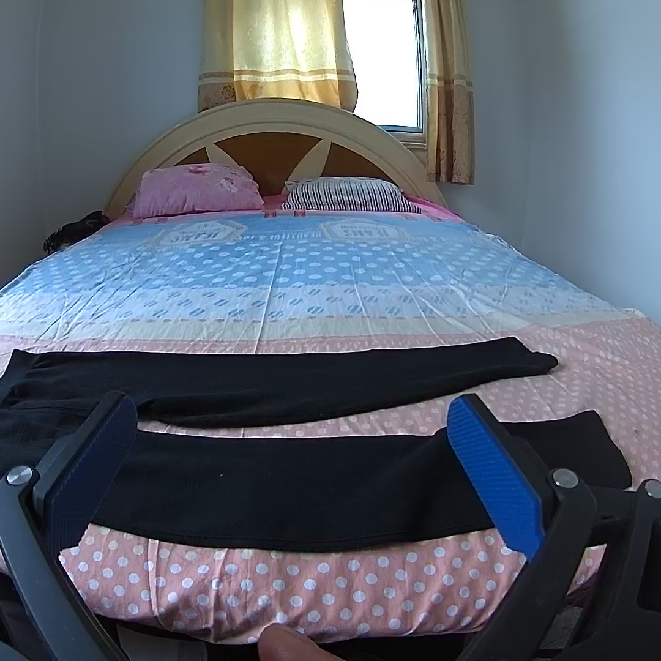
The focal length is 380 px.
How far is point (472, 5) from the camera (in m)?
1.58
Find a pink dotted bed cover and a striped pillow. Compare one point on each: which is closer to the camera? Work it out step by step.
Pink dotted bed cover: pixel (274, 281), depth ≈ 86.1 cm
Striped pillow: pixel (322, 192), depth ≈ 171.7 cm
Compare the depths: 86.1 < 171.7
Closer to the camera: pink dotted bed cover
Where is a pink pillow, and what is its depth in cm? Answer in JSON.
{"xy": [193, 186], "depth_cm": 157.2}
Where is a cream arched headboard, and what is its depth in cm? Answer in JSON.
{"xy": [284, 140], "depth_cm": 188.6}
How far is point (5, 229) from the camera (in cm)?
161.8
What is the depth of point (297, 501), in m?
0.30
